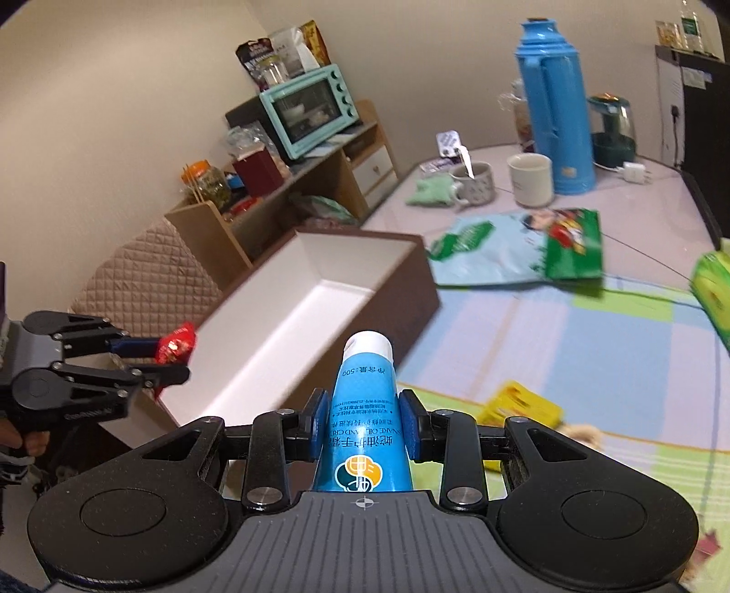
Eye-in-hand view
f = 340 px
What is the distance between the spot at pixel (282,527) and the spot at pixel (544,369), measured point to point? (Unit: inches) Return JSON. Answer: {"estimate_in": 14.3}
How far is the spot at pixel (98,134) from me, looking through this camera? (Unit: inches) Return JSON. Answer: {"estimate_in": 30.8}
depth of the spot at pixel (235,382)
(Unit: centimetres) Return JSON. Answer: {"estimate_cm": 50.5}
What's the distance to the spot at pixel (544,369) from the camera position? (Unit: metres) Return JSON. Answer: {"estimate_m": 0.339}
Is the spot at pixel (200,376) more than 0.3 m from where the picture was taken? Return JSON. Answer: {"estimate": true}
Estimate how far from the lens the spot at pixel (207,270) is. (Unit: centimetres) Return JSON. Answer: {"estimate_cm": 111.3}
